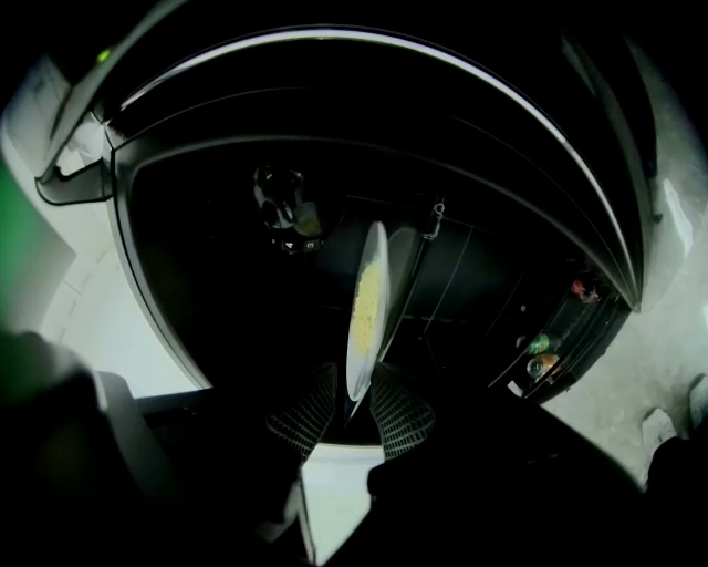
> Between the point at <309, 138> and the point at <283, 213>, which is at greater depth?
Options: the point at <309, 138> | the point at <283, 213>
the point at <283, 213>
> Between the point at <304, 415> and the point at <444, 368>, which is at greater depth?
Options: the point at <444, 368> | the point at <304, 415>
the point at <444, 368>
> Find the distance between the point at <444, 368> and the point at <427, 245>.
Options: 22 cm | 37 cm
37 cm
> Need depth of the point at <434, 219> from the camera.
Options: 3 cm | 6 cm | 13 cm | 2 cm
6 cm
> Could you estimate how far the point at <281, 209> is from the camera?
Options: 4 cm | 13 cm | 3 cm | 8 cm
8 cm
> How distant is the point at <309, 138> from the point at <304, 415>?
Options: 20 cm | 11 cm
11 cm
